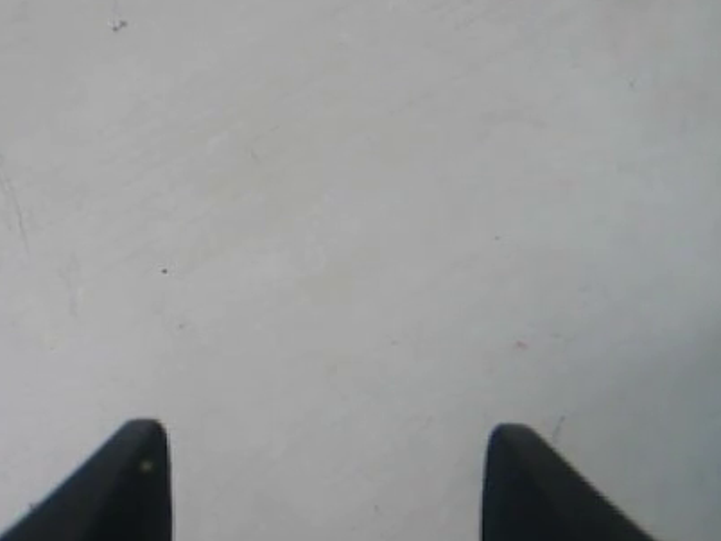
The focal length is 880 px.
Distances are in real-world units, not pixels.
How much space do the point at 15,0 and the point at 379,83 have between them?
122 millimetres

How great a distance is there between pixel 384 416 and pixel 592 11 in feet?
0.455

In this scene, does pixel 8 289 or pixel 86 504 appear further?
pixel 8 289

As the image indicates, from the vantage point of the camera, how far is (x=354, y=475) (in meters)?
0.257

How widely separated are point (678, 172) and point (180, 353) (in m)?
0.157

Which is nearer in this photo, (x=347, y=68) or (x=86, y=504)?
(x=86, y=504)

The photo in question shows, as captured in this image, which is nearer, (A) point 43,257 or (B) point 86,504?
(B) point 86,504

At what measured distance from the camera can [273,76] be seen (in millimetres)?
276

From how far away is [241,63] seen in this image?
0.277 metres

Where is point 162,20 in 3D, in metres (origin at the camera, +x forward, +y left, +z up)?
(0.280, 0.064, 0.080)

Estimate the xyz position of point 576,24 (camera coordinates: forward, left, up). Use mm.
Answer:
(274, -66, 76)

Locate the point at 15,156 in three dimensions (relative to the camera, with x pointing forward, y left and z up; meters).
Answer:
(0.275, 0.109, 0.036)

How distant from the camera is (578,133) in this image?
0.269 meters

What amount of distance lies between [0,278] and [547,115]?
175mm

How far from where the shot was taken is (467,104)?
10.70 inches

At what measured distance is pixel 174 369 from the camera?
0.264m

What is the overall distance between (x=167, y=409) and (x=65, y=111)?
100mm

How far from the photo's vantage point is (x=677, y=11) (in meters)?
0.272

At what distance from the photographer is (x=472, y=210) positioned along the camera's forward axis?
267 mm

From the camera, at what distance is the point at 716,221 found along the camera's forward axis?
263 mm

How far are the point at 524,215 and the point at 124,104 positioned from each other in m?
0.129
